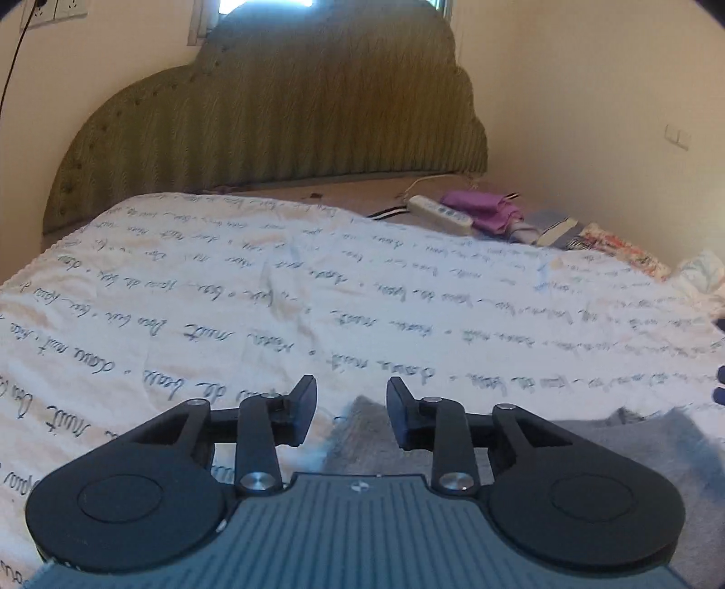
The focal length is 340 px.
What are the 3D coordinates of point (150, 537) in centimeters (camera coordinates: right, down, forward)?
(-3.5, 3.9, 3.9)

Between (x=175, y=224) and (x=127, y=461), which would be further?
(x=175, y=224)

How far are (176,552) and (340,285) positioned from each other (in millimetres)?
355

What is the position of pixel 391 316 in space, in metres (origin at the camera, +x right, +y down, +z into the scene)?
(0.036, 0.011, 0.355)

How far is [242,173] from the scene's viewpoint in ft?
2.639

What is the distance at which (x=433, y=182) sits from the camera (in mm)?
1223

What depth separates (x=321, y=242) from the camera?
18.34 inches

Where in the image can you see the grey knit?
(635, 449)

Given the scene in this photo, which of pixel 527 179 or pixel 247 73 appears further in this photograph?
pixel 527 179

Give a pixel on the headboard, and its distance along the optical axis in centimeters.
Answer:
(281, 118), 80.3 centimeters

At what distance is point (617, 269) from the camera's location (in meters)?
0.594

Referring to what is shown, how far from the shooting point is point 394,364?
11.56 inches

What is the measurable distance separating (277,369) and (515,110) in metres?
2.138

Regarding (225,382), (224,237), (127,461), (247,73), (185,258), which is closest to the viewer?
(127,461)

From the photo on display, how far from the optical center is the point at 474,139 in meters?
1.627

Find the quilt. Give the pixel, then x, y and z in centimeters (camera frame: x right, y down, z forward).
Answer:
(190, 290), at (-17.6, -1.6, 33.0)

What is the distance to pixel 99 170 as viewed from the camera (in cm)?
52.4

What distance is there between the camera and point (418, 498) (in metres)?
0.056

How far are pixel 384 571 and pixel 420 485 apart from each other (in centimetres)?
2.3

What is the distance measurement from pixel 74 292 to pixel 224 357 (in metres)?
0.218
